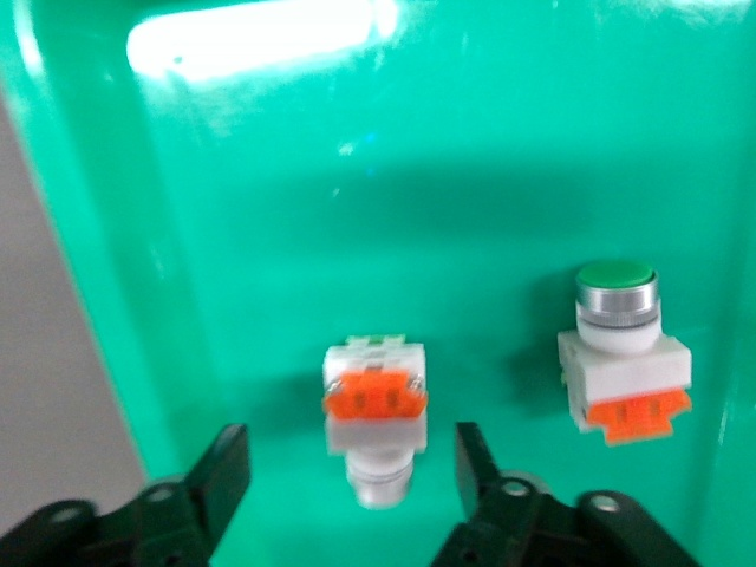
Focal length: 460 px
Find the gripper-frame vertical offset from the pointing axis to the orange block at pixel (636, 418). Give it in mm. A rough figure will do. Number only. Positive means up.
+15
how far is the hand from the green tray at pixel (274, 180) at the finger tips
Give it in mm. A rough figure will do. Number only.
105
Please say whether the orange block at pixel (636, 418) lies to the right of the robot's hand.
yes
